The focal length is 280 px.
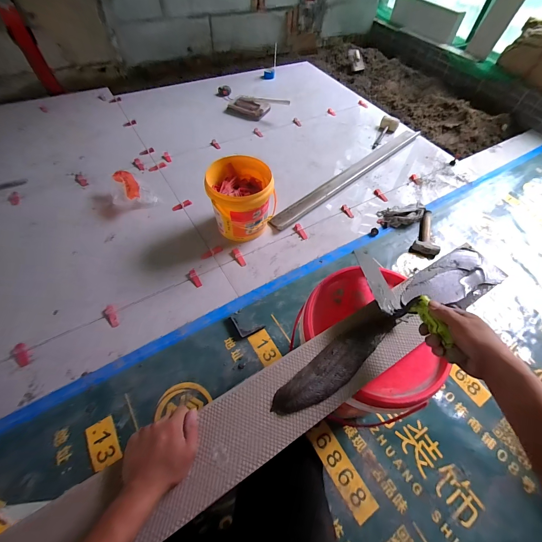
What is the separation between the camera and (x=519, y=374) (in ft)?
1.129

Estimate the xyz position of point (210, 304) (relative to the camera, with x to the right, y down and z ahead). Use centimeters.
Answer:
(-21.5, 12.1, 99.5)

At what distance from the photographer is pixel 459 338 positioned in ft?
1.339

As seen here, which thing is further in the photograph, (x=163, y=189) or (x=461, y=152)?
(x=461, y=152)

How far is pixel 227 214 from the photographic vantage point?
1026mm

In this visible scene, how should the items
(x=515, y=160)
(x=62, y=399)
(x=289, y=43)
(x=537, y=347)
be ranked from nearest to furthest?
(x=62, y=399) → (x=537, y=347) → (x=515, y=160) → (x=289, y=43)

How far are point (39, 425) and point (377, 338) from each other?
87.9 cm

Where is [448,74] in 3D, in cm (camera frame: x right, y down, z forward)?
(136.1, -149.7, 208.7)

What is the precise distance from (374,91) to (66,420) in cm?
246.5

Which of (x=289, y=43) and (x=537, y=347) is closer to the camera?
(x=537, y=347)

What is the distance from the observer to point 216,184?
1093mm

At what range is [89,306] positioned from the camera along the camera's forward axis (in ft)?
3.333

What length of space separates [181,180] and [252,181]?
17.28 inches

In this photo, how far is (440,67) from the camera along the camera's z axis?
2134 millimetres

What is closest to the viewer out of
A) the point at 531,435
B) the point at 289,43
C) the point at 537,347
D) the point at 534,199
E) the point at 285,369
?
the point at 531,435

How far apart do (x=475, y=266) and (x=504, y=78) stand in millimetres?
2038

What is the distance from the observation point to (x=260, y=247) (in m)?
1.126

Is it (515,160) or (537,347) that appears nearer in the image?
(537,347)

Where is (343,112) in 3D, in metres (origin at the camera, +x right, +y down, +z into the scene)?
(0.487, -1.053, 1.836)

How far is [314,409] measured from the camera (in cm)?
46.6

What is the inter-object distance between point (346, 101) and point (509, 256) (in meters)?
1.417

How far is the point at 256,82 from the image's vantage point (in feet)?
6.396

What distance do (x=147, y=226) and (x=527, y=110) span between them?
2449mm
